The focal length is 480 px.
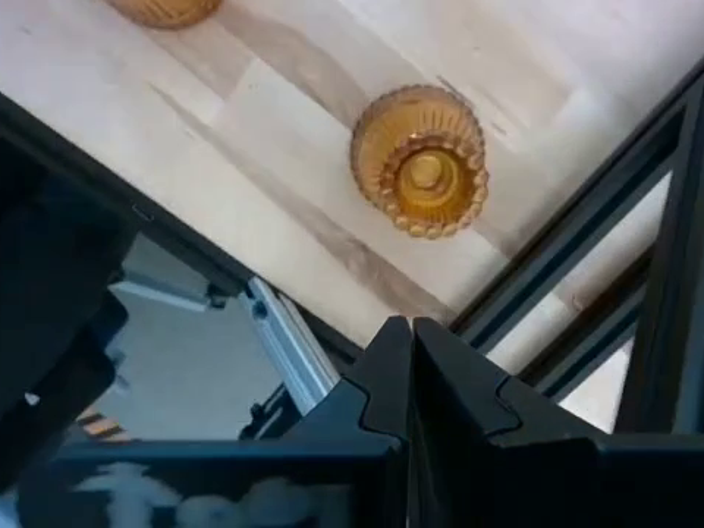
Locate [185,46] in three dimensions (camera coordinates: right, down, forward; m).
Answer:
(-0.082, -0.108, 0.239)

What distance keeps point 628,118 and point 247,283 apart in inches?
8.74

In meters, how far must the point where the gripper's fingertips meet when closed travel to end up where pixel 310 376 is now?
0.15

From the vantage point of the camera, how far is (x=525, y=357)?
0.929ft

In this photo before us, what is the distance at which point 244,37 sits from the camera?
235 mm

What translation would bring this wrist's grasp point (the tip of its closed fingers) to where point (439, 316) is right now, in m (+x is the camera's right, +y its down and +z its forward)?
(0.036, 0.012, 0.171)

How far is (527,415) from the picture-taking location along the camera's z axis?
0.205ft

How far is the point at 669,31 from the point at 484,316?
0.548 feet

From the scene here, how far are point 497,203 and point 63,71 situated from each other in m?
0.23

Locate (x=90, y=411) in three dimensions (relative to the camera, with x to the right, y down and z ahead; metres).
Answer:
(-0.172, 0.097, 0.321)

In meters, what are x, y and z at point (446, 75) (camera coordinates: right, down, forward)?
(0.047, -0.094, 0.234)

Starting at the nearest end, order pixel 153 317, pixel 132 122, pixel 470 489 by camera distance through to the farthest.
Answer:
pixel 470 489
pixel 132 122
pixel 153 317

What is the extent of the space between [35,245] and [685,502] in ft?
1.07

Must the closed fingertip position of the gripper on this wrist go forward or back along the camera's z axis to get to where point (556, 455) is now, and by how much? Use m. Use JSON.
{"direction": "back", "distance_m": 0.064}

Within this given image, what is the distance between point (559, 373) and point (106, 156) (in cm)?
28.0

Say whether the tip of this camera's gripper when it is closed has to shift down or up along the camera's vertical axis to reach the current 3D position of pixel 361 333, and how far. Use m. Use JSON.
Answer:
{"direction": "down", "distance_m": 0.024}

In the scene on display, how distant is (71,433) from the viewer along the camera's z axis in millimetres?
324

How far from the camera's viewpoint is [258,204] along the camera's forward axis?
264 mm

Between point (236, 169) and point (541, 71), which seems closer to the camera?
point (541, 71)

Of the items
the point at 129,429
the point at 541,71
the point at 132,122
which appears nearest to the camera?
the point at 541,71

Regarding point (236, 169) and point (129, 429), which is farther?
point (129, 429)

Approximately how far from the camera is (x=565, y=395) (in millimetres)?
273

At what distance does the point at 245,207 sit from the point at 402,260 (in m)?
0.09

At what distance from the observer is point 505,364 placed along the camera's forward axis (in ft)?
0.94

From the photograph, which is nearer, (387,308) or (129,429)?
(387,308)

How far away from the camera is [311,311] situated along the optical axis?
283 millimetres

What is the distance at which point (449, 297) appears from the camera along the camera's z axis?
275mm
